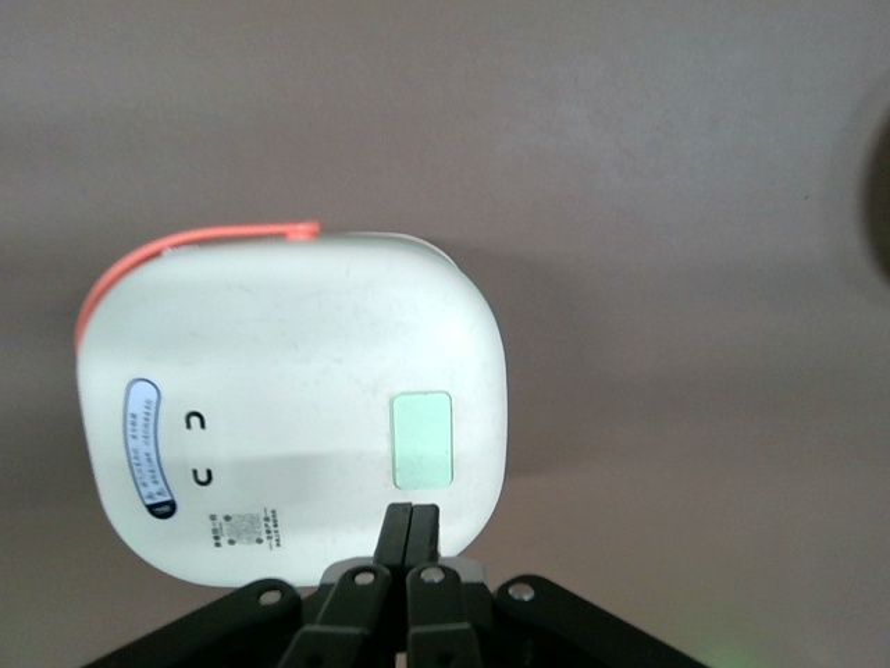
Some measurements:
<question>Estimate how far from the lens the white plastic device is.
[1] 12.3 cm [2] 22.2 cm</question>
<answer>2</answer>
